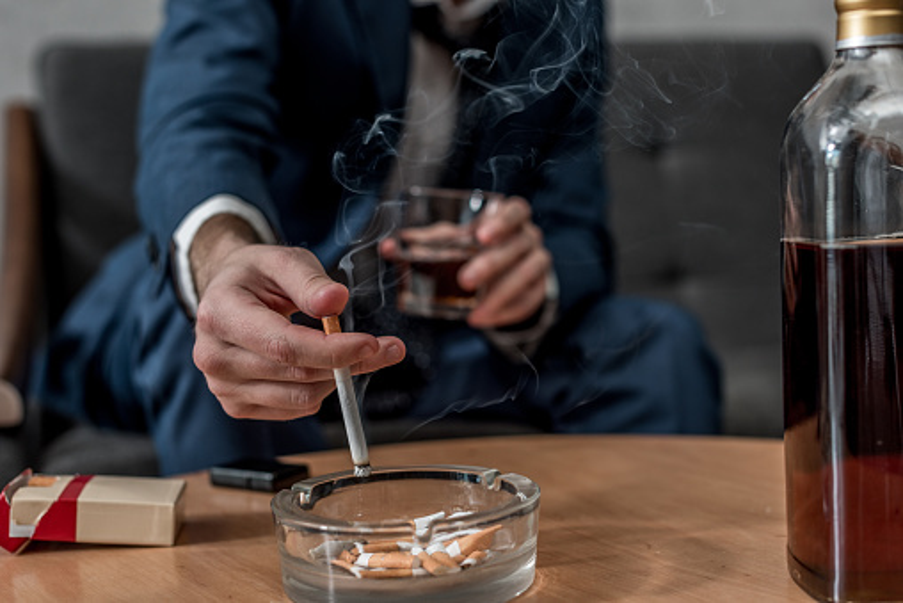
1. Quick one: depth of the shirt cuff @ (192, 230)?
880 mm
2. the shirt cuff @ (192, 230), width
62 mm
